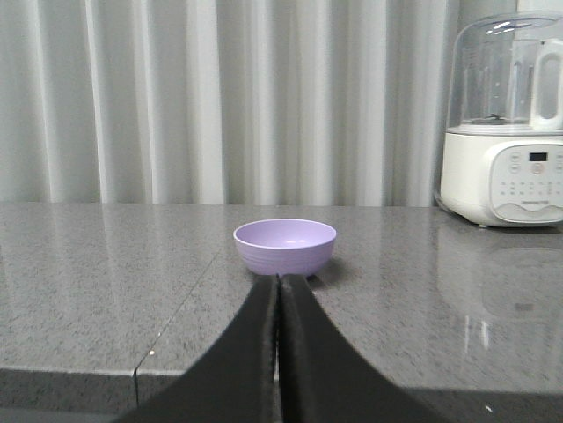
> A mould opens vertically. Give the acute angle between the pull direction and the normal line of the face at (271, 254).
About 77°
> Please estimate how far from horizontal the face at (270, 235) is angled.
About 63°
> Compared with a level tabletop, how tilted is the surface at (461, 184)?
About 89°
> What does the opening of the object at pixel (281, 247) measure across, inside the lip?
About 0.13 meters
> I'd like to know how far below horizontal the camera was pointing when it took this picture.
About 14°
